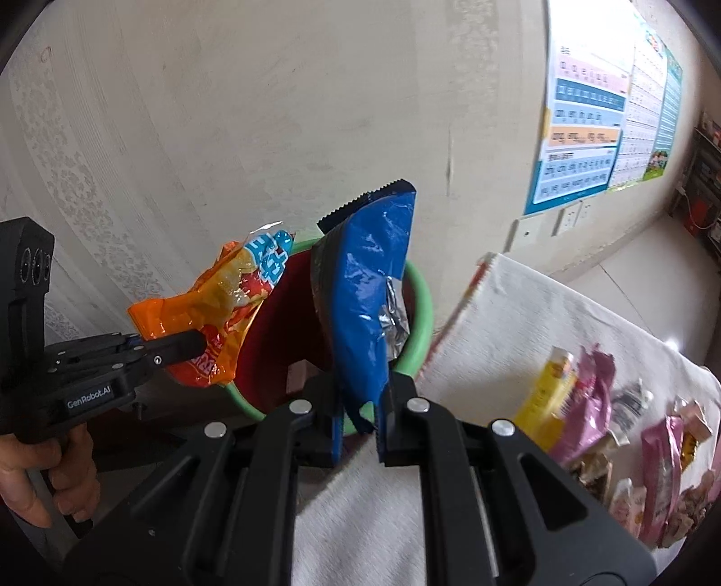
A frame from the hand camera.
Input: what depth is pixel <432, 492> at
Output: 4.6cm
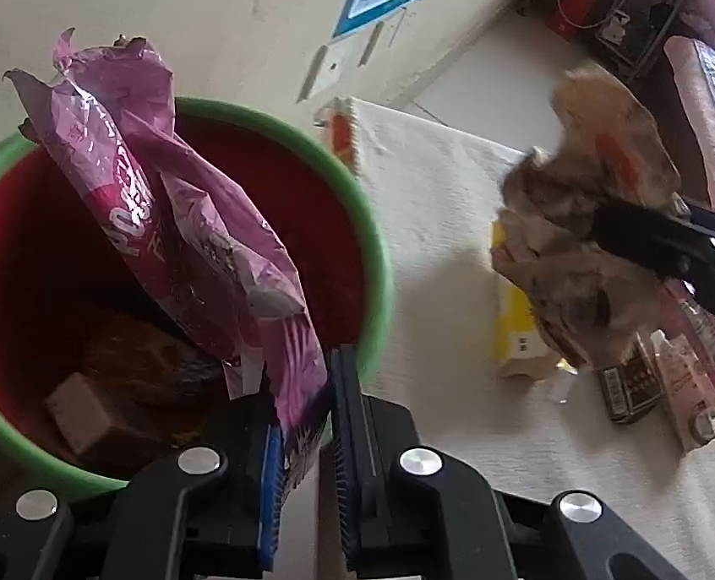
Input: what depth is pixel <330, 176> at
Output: 29.6cm
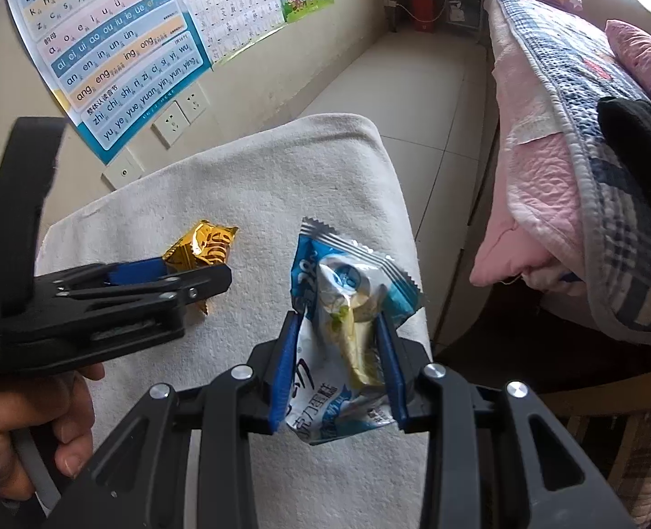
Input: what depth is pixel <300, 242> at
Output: 12.3cm
